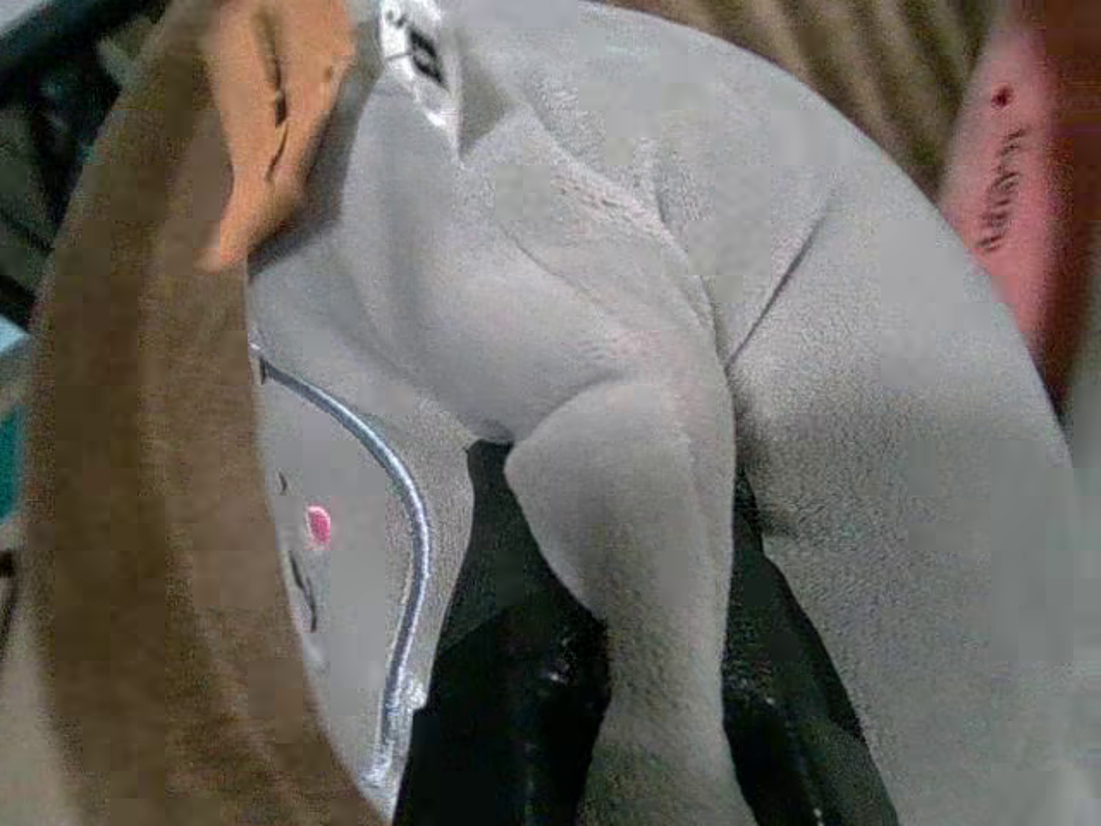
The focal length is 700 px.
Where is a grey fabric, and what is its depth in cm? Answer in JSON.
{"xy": [647, 250], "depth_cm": 8.3}
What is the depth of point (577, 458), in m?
0.062
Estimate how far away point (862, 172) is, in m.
0.108
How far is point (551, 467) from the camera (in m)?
0.064
